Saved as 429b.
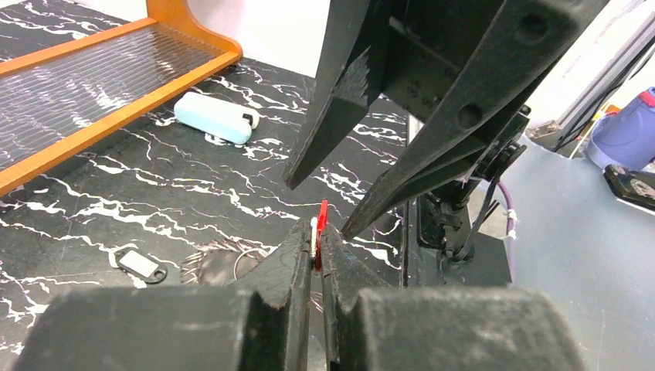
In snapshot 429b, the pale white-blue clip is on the left.
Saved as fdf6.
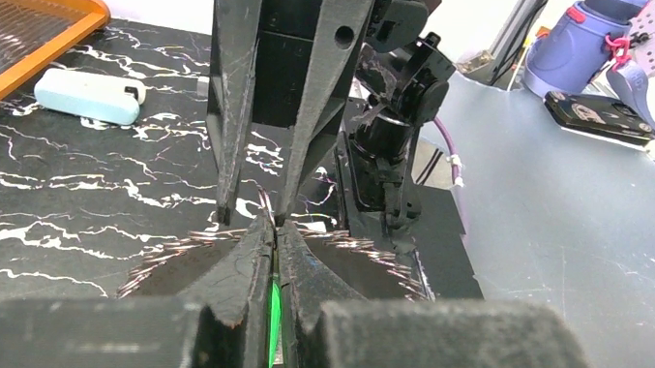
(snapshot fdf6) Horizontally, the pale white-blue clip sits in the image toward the left.
